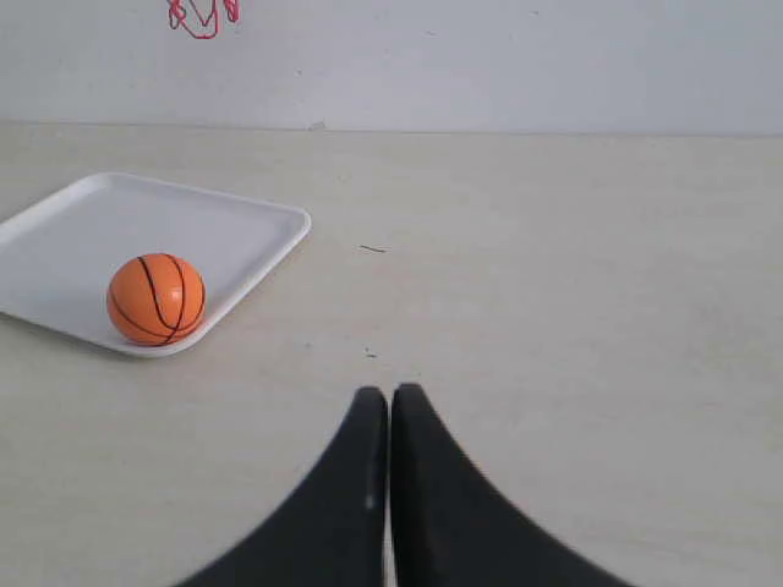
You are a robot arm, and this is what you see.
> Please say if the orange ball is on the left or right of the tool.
Left.
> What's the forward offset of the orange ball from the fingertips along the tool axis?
0.239 m.
